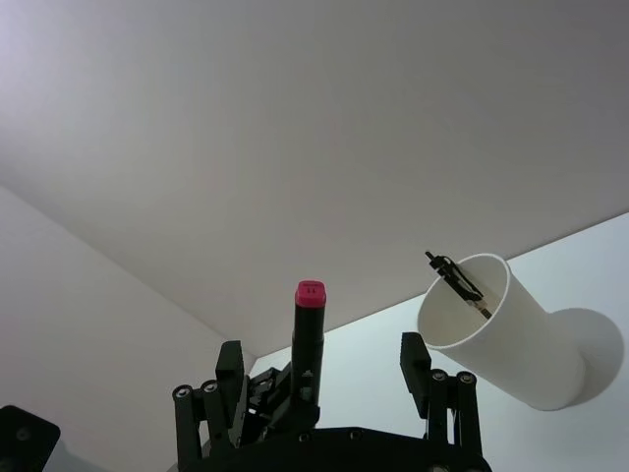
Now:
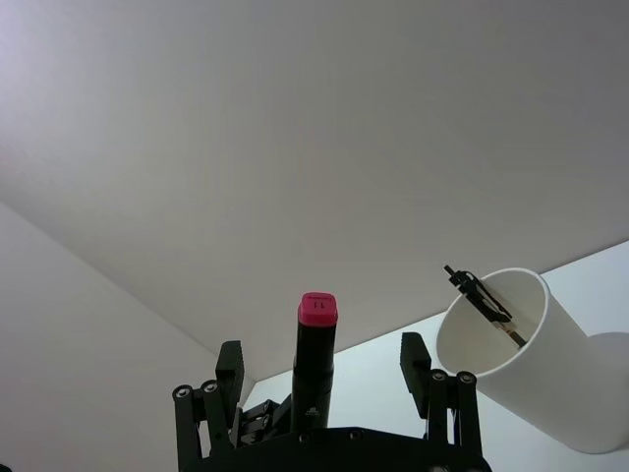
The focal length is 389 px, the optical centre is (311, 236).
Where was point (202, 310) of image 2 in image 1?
[202, 291]
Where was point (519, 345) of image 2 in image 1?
[487, 320]
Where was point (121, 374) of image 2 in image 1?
[127, 352]
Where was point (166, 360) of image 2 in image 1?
[169, 339]
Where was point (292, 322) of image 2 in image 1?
[290, 303]
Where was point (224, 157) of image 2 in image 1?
[224, 149]
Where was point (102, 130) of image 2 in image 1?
[105, 122]
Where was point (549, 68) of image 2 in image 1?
[520, 75]
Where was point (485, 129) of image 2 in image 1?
[464, 127]
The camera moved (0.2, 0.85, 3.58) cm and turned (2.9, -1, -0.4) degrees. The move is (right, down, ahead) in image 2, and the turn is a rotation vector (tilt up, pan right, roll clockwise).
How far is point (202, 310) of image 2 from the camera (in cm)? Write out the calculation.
Same point in image 1: (202, 291)
Lens distortion: small
With the camera's turn undone = (202, 291) rotated by (-2.9, 1, 0.4) degrees = (208, 310)
Parallax in x = 208 - 202 = 6 px, too small to triangulate
Depth ≈ 81.2 cm
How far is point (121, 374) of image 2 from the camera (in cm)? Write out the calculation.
Same point in image 1: (127, 352)
Lens distortion: small
With the camera's turn undone = (127, 352) rotated by (-2.9, 1, 0.4) degrees = (131, 371)
Parallax in x = 131 - 121 = 10 px
Pixels from centre = 131 - 311 = -180 px
Depth = (focal length * move right - pixels from centre * move ahead) / parallax = (389 * 0.2 - (-180) * 3.58) / 10 = (77.8 - (-644.4)) / 10 = 722.2 / 10 = 72.2 cm
